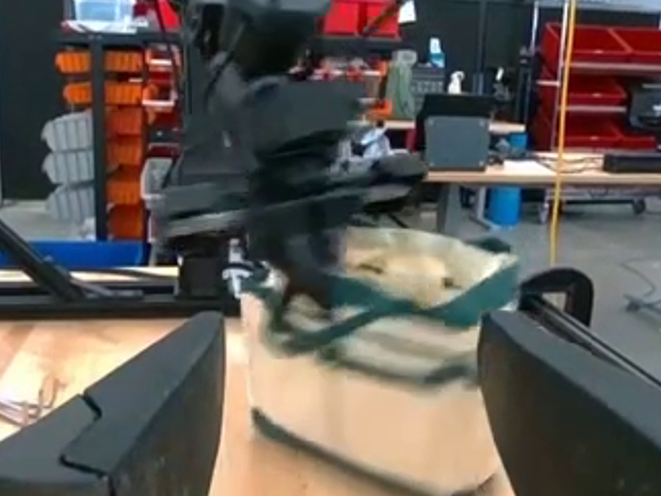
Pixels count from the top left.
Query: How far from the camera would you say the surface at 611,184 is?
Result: 2367 mm.
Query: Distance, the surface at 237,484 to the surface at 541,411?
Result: 379 mm.
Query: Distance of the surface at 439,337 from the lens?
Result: 392 mm.
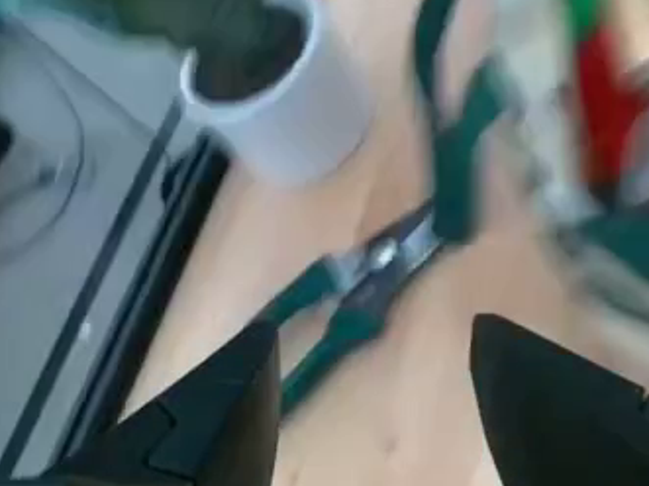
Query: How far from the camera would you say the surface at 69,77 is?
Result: 2381 mm.
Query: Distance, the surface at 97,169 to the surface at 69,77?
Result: 585 mm.
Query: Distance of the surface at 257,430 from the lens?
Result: 84 mm.
